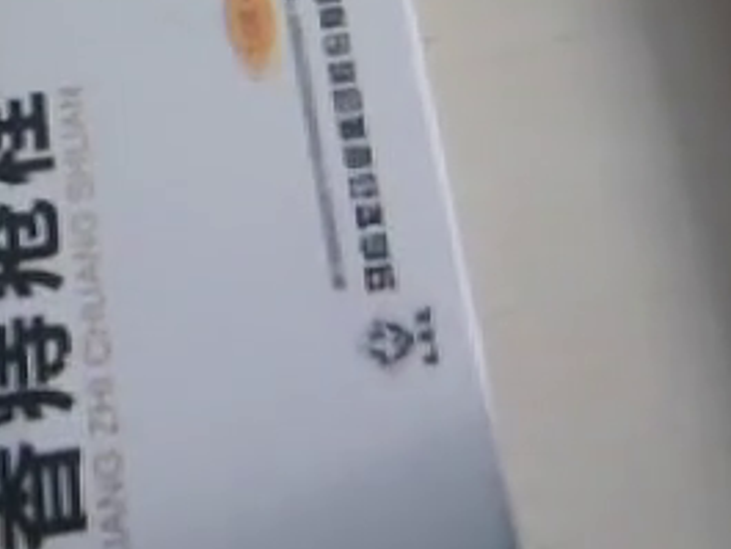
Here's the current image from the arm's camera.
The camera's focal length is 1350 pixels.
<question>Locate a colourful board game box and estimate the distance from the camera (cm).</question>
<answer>I don't see a colourful board game box.</answer>
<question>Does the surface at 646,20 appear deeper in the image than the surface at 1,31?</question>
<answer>Yes</answer>
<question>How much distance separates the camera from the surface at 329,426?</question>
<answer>Roughly 13.2 cm from the viewpoint.</answer>
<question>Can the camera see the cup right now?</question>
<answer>No</answer>
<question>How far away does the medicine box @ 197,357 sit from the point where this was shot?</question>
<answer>I'd estimate 13.3 cm.</answer>
